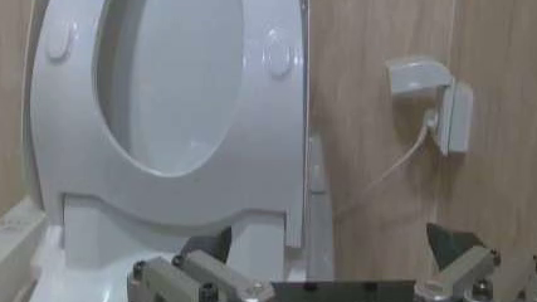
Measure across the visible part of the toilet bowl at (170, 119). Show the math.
True size ≈ 38.3 cm
Edges: (25, 97), (309, 140)
Size in the image = √((309 - 25)² + (140 - 97)²) = 287 px
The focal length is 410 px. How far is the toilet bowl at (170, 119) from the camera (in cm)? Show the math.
Distance = focal length · true size / size in the image = 410 · 38.3 / 287 = 54.7 cm
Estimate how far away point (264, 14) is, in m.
0.540
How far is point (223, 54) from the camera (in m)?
0.604
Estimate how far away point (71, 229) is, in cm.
57.4
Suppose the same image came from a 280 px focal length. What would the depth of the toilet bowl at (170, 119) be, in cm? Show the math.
Distance = focal length · true size / size in the image = 280 · 38.3 / 287 = 37.4 cm
